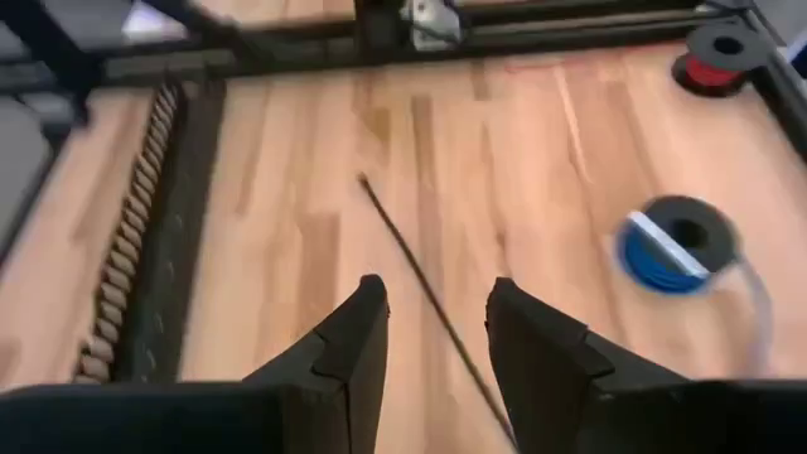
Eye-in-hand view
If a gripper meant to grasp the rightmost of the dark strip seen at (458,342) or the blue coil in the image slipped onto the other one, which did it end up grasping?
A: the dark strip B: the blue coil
A: the dark strip

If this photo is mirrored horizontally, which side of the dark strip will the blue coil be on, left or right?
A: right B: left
B: left

